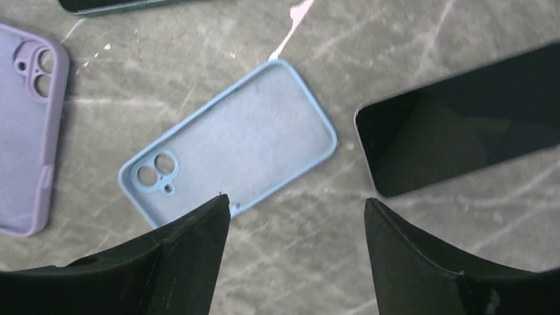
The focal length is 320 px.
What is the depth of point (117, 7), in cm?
21.0
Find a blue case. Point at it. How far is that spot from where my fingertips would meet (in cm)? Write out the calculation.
Where the fingertips would meet: at (295, 203), depth ≈ 14.9 cm
Blue case: at (259, 135), depth ≈ 23.0 cm
Forward = object depth − fingertip depth = 23.0 − 14.9 = 8.1 cm
Right of the fingertips ≈ -2.9 cm
Down from the fingertips ≈ -3.8 cm
Distance = √(forward² + right² + down²) = √(8.1² + (-2.9)² + (-3.8)²) = 9.4 cm
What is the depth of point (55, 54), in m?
0.212
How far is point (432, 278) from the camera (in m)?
0.067
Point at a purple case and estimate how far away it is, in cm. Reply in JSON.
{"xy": [26, 95], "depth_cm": 22.9}
